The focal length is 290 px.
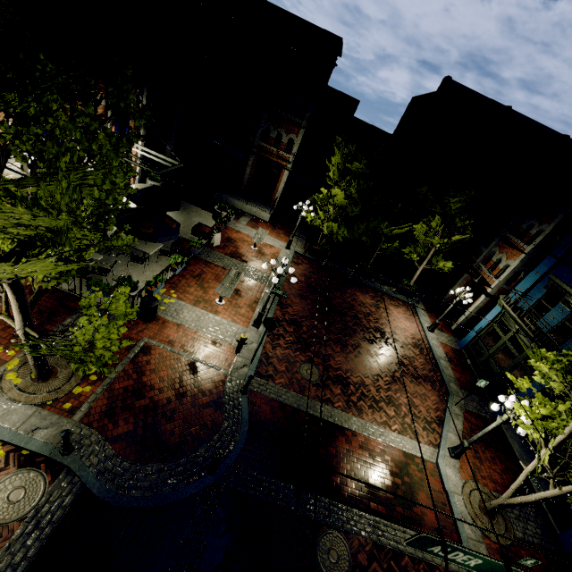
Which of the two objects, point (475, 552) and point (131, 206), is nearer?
point (475, 552)

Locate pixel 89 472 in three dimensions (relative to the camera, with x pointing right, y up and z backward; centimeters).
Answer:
(-465, -442, -678)

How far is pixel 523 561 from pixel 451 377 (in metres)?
8.95

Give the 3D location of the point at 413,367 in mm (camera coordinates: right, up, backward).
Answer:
(6701, -4302, -15047)

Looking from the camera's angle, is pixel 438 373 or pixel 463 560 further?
pixel 438 373

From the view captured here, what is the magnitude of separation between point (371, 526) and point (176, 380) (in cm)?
726

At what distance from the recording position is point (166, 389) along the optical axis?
356 inches

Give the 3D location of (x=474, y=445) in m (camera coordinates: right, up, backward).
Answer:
(7.97, -6.75, -12.11)

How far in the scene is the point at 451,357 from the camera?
56.2ft

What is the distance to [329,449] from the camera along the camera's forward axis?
9.64 meters

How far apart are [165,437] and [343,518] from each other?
555cm

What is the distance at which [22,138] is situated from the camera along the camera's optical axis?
4555 mm

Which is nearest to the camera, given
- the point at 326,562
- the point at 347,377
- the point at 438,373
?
the point at 326,562

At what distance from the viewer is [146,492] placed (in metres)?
6.93

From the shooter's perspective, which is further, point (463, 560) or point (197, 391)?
point (197, 391)

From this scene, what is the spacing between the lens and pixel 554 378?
7.92m

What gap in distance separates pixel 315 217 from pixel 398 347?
31.9 feet

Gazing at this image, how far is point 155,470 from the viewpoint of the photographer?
735 centimetres

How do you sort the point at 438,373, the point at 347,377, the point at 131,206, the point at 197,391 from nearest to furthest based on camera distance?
the point at 197,391 < the point at 347,377 < the point at 438,373 < the point at 131,206

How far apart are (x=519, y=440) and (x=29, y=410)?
61.9ft

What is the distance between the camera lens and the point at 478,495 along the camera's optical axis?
10.2 meters

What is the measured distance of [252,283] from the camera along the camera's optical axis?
15383 mm

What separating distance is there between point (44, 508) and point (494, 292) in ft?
73.7
